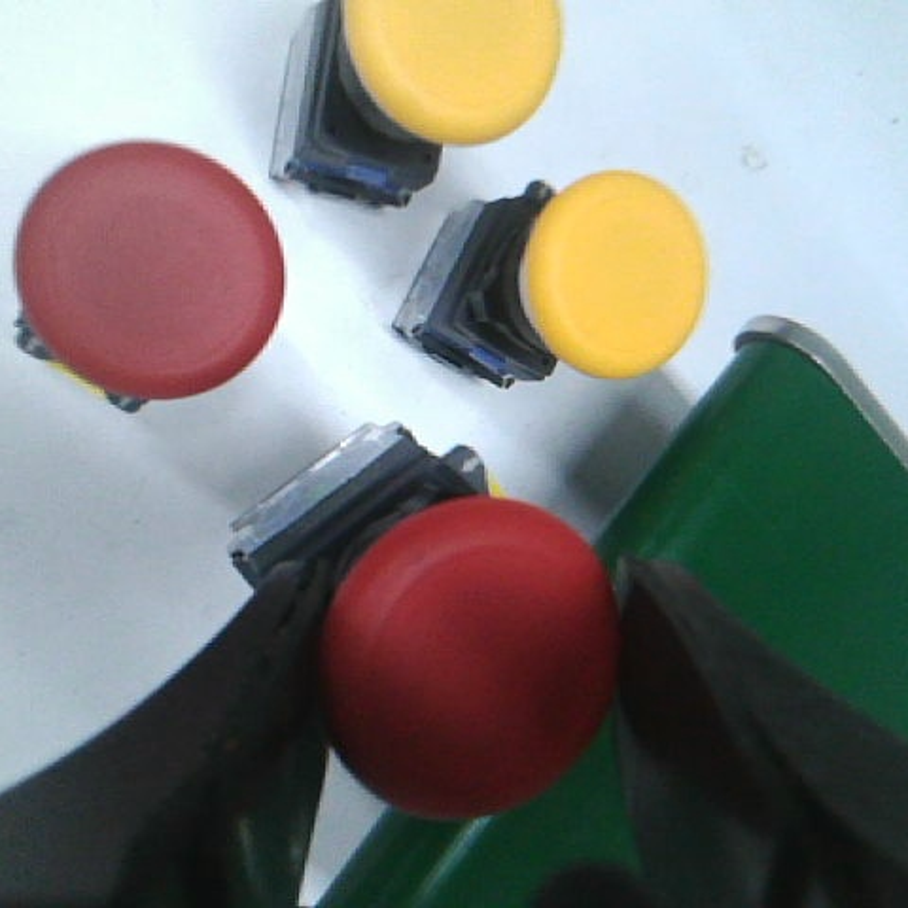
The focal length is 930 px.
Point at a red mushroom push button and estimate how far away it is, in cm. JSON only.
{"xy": [148, 254], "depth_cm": 13.8}
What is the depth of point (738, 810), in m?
0.083
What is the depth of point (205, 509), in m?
0.216
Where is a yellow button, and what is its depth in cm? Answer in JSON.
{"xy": [458, 70], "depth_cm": 15.5}
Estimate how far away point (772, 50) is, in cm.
27.2
